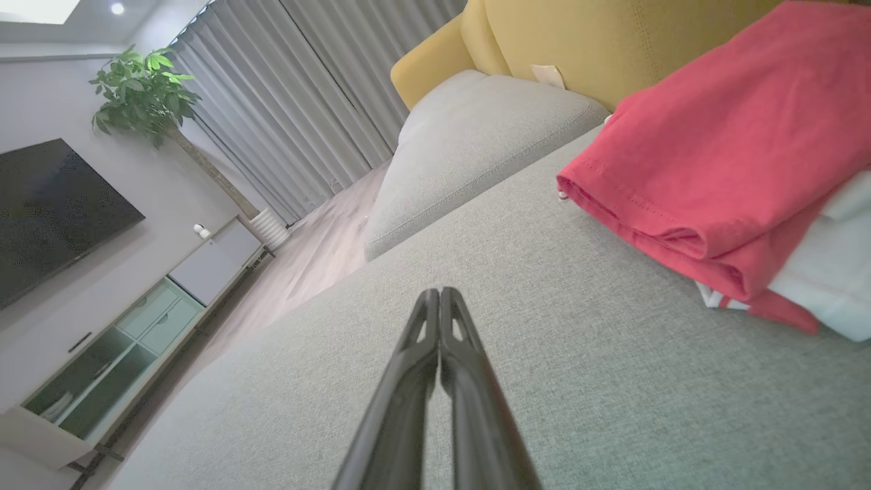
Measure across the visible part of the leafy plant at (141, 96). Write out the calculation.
Real size ≈ 76.1 cm
Endpoints: (103, 130), (172, 70)
Size in pixels = √((172 - 103)² + (130 - 70)²) = 91 px
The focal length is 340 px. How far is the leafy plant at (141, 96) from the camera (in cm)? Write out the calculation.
Depth = focal length · real size / size in pixels = 340 · 76.1 / 91 = 284.3 cm
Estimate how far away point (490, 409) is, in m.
0.063
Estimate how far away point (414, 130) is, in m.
1.352
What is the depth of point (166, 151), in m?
3.017
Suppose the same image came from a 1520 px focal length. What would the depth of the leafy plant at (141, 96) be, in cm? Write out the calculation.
Depth = focal length · real size / size in pixels = 1520 · 76.1 / 91 = 1271.1 cm
